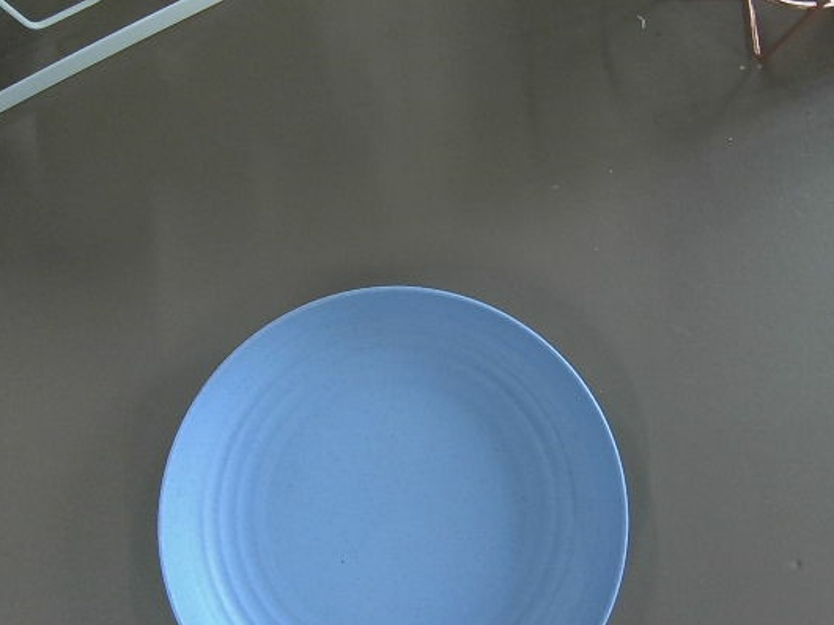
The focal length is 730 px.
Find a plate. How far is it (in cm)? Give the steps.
Position in the image: (395, 502)
Edges: (159, 501), (628, 501)
Span in the image = 628 − 159 = 469 px
Physical span ≈ 22.7 cm
Distance from the camera = focal length × physical span ÷ span in the image = 730 × 22.7 ÷ 469 = 35.3 cm
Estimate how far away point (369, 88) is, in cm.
39.2
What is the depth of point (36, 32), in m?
0.384
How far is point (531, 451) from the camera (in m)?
0.376
